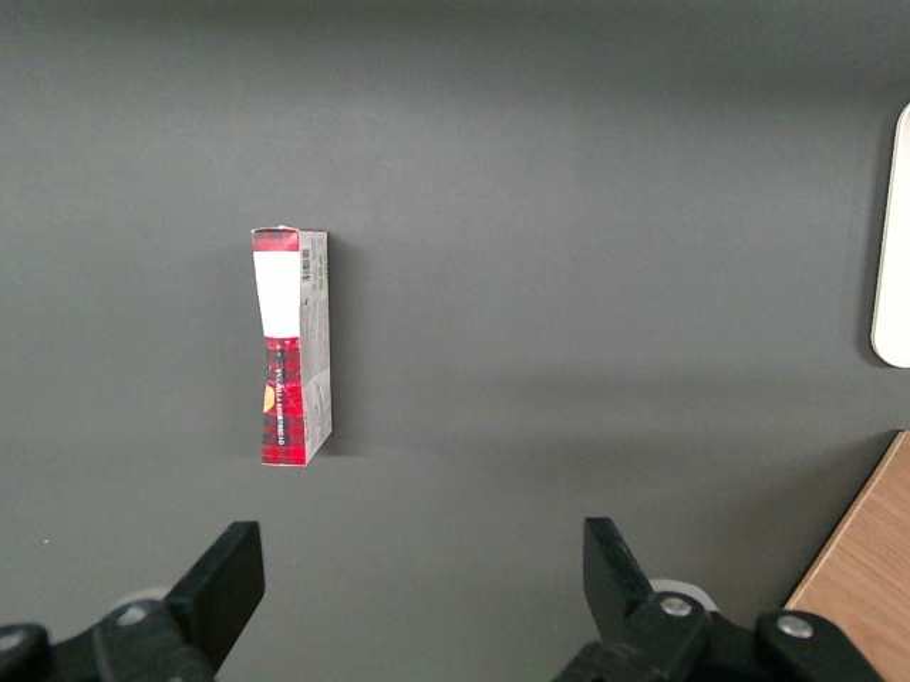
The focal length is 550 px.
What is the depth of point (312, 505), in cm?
59.2
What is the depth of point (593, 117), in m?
0.52
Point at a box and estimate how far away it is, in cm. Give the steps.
Position in the image: (289, 255)
Edges: (289, 227), (295, 465)
Size in the image = √((295 - 289)² + (465 - 227)²) = 238 px
Actual size ≈ 20.4 cm
Depth = focal length · actual size / size in the image = 550 · 20.4 / 238 = 47.1 cm
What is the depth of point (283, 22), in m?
0.50
